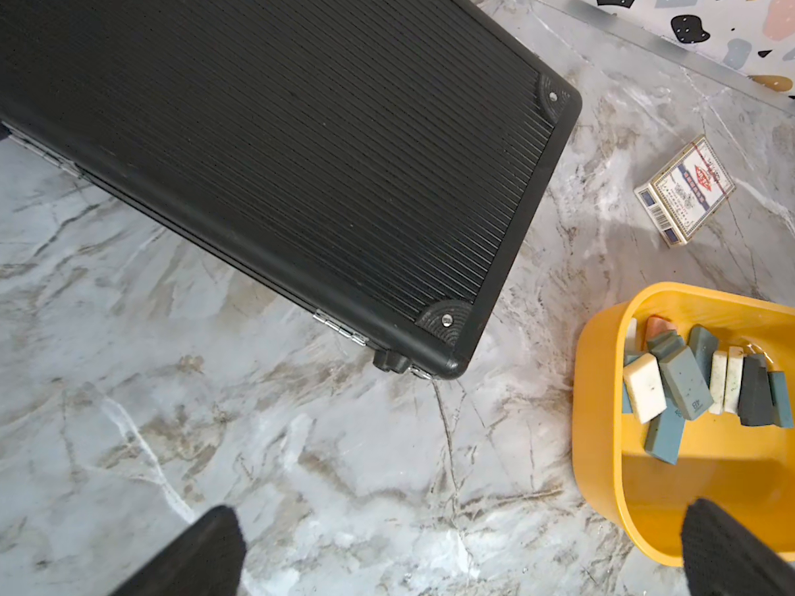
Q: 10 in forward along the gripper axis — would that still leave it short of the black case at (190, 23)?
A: no
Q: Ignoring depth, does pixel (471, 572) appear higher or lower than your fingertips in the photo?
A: lower
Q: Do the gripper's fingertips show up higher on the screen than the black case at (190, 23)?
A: no
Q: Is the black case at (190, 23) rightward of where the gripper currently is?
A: no
